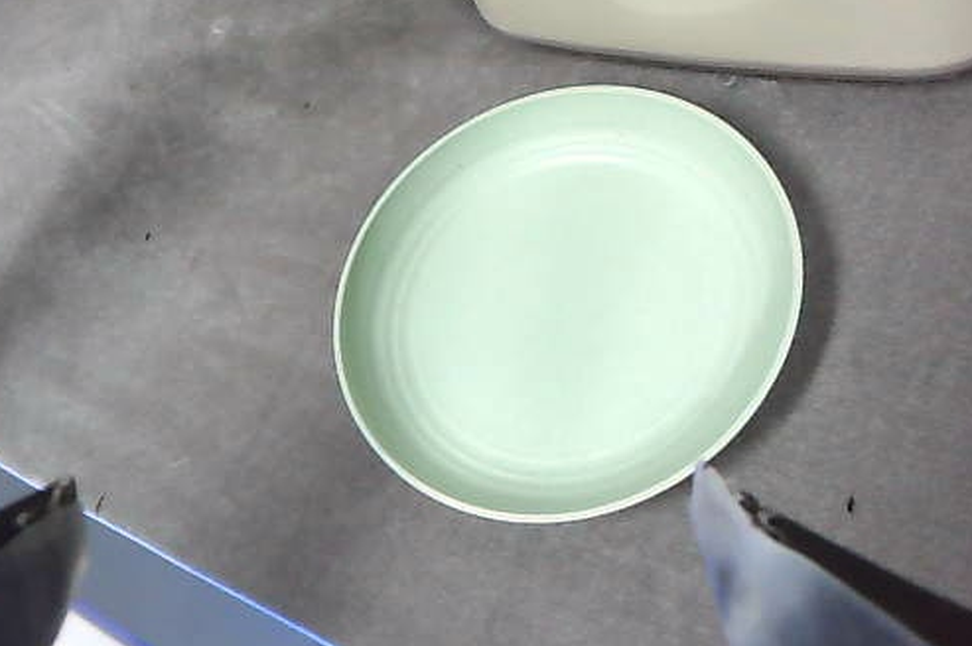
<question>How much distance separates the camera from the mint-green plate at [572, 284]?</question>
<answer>Its depth is about 38.7cm.</answer>
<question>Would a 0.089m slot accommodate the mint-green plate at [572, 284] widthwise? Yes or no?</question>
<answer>no</answer>
